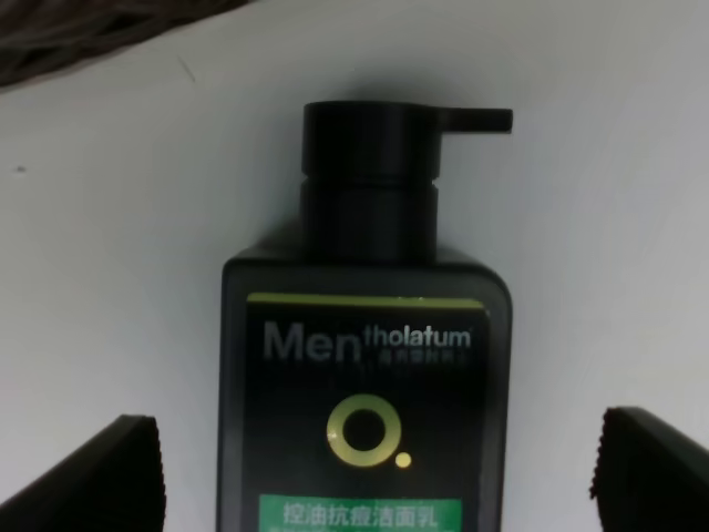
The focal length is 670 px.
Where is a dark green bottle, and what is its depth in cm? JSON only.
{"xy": [362, 394], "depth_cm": 14.1}
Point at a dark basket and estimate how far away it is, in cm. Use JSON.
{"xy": [48, 36], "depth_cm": 15.1}
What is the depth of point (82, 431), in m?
0.181
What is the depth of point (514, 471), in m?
0.185
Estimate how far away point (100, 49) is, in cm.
16.3
